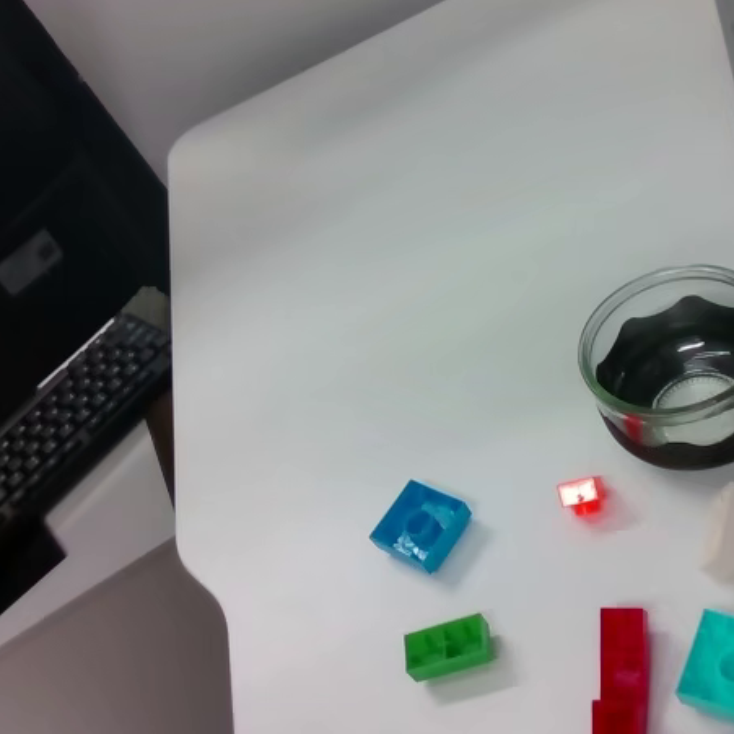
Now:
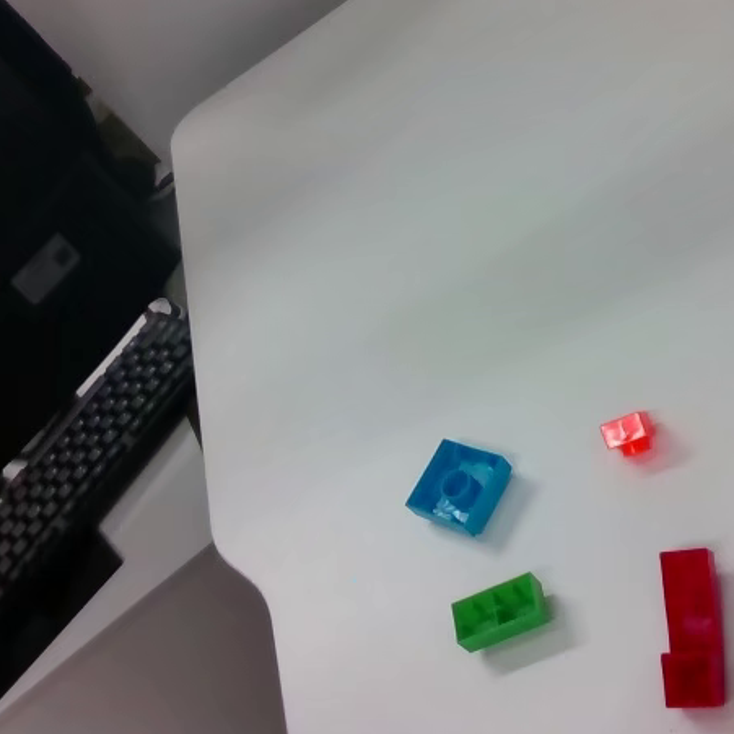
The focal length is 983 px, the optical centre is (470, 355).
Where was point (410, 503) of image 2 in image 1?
[373, 536]
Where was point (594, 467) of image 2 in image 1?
[548, 522]
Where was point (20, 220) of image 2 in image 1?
[9, 212]
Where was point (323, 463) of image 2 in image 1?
[291, 487]
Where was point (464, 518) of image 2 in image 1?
[423, 555]
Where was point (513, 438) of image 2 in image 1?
[475, 486]
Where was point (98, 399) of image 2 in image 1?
[58, 392]
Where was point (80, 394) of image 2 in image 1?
[41, 386]
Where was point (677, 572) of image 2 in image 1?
[614, 627]
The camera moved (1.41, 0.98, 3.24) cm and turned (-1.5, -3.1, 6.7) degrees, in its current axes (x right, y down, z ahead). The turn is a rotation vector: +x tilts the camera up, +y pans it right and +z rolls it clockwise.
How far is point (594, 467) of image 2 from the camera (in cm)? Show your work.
Match in image 1: (548, 522)
Lens distortion: small
With the camera's turn undone = (548, 522) rotated by (1.5, 3.1, -6.7) degrees = (619, 483)
Shift in x = 619 − 594 = 25 px
Pixels from centre = 619 − 470 = 149 px
Depth = (focal length × move right − pixels from centre × move ahead) ÷ shift = (983 × 1.41 − 149 × 3.24) ÷ 25 = (1386.03 − 482.76) ÷ 25 = 903.27 ÷ 25 = 36.1 cm
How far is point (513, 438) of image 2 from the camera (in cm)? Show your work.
Match in image 1: (475, 486)
Lens distortion: small
With the camera's turn undone = (475, 486) rotated by (1.5, 3.1, -6.7) degrees = (542, 456)
Shift in x = 542 − 513 = 29 px
Pixels from centre = 542 − 470 = 72 px
Depth = (focal length × move right − pixels from centre × move ahead) ÷ shift = (983 × 1.41 − 72 × 3.24) ÷ 29 = (1386.03 − 233.28) ÷ 29 = 1152.75 ÷ 29 = 39.8 cm
